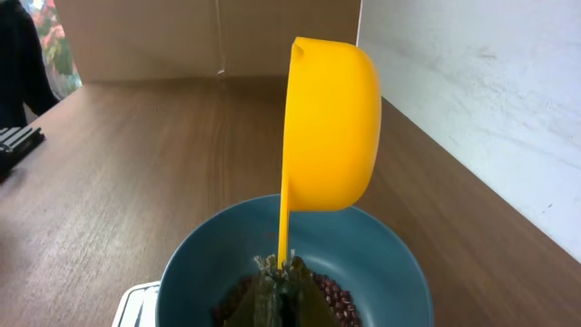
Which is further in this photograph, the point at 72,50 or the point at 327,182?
the point at 72,50

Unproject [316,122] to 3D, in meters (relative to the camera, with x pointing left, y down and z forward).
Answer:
(-0.009, -0.013, 0.097)

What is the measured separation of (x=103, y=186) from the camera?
0.43 metres

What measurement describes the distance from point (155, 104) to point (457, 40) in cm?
65.0

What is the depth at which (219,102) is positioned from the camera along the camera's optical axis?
2.382ft

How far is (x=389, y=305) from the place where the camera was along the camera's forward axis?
209mm

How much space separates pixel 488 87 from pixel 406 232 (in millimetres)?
262

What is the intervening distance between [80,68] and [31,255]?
2.276 feet

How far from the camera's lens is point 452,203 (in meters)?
0.41

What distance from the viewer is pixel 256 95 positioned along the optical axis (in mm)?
769

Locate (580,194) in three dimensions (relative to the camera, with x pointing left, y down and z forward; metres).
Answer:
(-0.327, 0.036, 0.326)

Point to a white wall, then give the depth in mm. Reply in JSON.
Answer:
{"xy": [491, 82], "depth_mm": 432}

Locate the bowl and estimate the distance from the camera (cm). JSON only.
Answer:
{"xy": [398, 263], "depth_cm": 21.0}

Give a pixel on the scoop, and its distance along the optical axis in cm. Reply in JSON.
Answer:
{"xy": [331, 127], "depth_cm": 9.7}

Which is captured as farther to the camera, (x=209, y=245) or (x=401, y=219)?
(x=401, y=219)

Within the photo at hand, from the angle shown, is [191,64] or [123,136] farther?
[191,64]

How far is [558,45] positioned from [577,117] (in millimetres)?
87

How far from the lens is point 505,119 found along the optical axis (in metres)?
0.41

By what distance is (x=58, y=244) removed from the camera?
1.111 feet

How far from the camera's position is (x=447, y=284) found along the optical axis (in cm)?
30.4
